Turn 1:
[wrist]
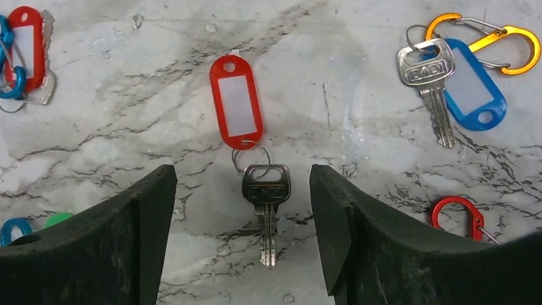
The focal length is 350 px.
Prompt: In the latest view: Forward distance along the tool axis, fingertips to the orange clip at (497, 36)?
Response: ~55mm.

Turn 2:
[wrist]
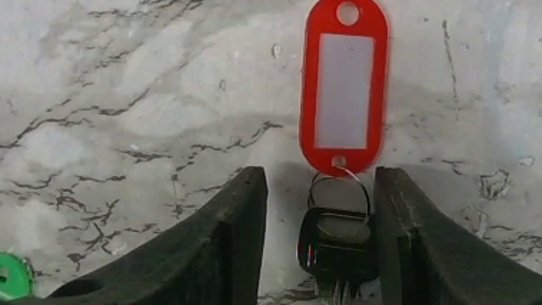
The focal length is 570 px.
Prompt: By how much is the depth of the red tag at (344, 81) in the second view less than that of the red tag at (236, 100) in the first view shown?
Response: 25mm.

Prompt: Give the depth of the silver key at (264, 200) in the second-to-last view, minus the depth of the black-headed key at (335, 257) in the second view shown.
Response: 24mm.

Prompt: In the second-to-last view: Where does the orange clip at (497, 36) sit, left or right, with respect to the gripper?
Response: Right.

